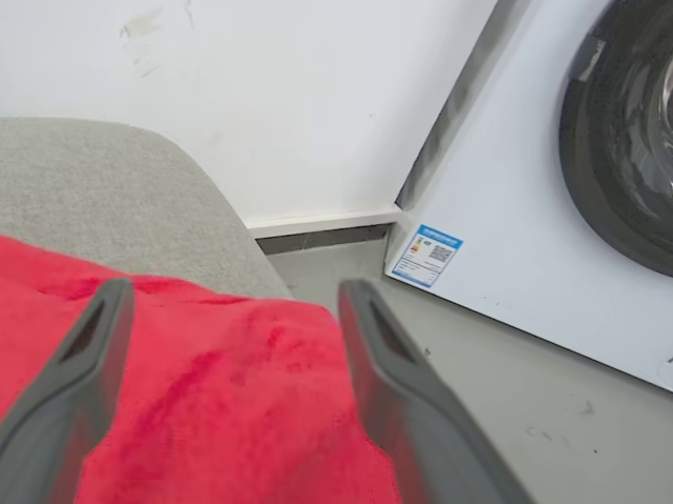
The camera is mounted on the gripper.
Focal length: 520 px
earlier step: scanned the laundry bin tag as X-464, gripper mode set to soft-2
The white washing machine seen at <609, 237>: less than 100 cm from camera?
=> Yes.
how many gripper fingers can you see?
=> two
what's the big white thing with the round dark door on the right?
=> a washing machine
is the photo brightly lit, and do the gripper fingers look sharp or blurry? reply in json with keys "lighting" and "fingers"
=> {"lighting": "bright", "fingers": "blurry"}
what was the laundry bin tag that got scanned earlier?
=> X-464
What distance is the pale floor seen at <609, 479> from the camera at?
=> 83.0 cm.
